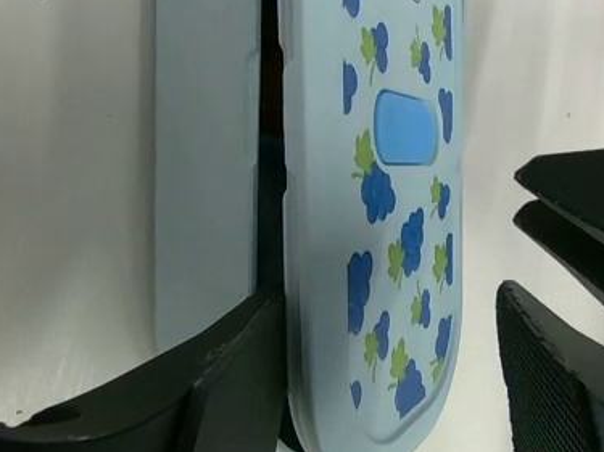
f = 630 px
Q: Find the depth of the spot at pixel (x=41, y=102).
A: 15.0 centimetres
Q: Where along the depth axis is the spot at pixel (x=239, y=407), counting from the camera?
A: 10.6 centimetres
Q: How far away does the spot at pixel (x=342, y=385) sit from the point where this was shot?
A: 14.9 centimetres
Q: quick check: the spot at pixel (x=371, y=31) or the spot at pixel (x=546, y=148) closer to cam?
A: The spot at pixel (x=371, y=31)
Q: From this vantage point, how far off is the spot at pixel (x=115, y=287)?
A: 16.8 centimetres
Q: Need depth of the spot at pixel (x=60, y=388) from the camera.
A: 15.9 centimetres
Q: How far is the spot at pixel (x=239, y=407) away from the spot at pixel (x=546, y=148)?
A: 35.3 centimetres
Q: What's the as-the-crow-flies distance from the spot at pixel (x=115, y=287) to the spot at pixel (x=371, y=31)?
A: 9.2 centimetres
